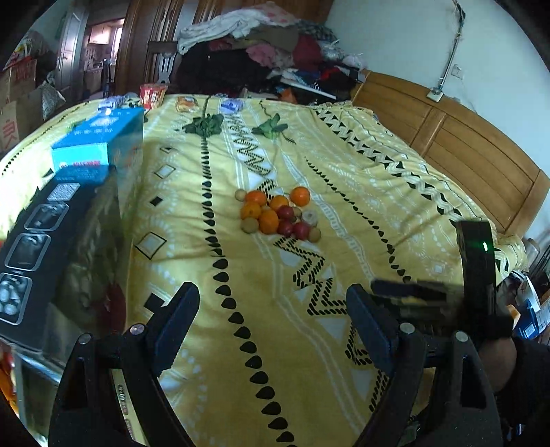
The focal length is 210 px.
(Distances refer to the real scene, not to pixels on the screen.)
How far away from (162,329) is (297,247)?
286mm

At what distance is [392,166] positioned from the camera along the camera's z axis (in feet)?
2.21

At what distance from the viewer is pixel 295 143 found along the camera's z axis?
696 millimetres

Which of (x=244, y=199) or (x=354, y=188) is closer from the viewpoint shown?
(x=244, y=199)

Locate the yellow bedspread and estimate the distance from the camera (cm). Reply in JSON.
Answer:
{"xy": [344, 179], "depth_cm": 59.1}

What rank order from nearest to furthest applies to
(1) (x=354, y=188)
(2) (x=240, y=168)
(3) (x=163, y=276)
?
(3) (x=163, y=276)
(2) (x=240, y=168)
(1) (x=354, y=188)

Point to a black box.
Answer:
(51, 254)

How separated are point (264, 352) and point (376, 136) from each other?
1.04m

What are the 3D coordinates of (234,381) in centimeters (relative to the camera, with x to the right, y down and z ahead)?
(-3.8, 14.8, 16.4)

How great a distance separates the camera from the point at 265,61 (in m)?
1.15

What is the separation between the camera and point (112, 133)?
169mm

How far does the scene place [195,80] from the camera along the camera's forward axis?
1.14 metres

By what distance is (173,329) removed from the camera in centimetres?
7.2

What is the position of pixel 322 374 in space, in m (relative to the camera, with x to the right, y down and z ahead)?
(0.053, 0.156, 0.184)

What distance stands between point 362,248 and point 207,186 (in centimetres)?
32.0

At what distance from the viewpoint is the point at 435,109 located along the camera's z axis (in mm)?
774

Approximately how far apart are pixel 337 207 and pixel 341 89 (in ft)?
4.34

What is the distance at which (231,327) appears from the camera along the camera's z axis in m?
0.21

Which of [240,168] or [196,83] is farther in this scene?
[196,83]
